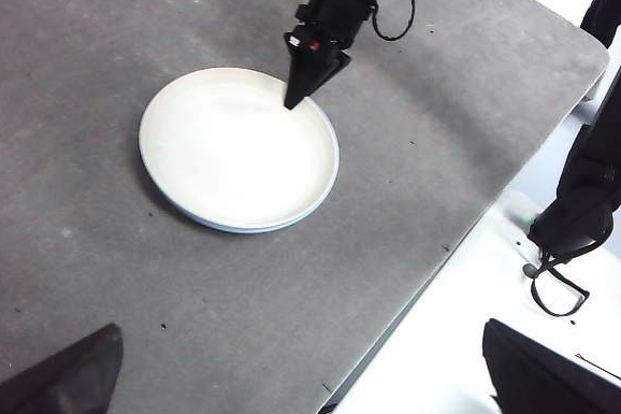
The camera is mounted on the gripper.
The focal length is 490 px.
[request] would 10 in of forward travel leave the gripper short of the round cream matte plate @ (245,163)
(Y/N)
[reply] Y.
[request] Is the gripper currently to the right of the round cream matte plate, so that it must move left? (Y/N)
[reply] Y.
